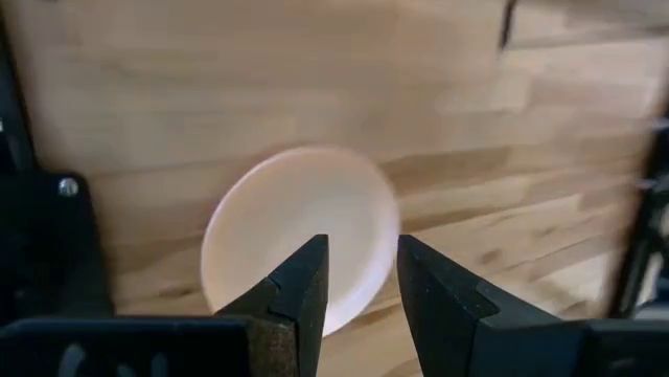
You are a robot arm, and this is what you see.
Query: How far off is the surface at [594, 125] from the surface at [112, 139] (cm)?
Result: About 59.5 cm apart.
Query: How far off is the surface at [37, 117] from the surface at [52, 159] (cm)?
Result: About 2.6 cm apart.
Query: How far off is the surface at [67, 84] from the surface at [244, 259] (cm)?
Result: About 17.4 cm apart.
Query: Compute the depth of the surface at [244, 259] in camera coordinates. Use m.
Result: Estimated at 0.292 m.
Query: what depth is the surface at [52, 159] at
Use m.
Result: 0.213 m, roughly.
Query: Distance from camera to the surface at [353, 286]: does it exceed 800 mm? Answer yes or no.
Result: No.
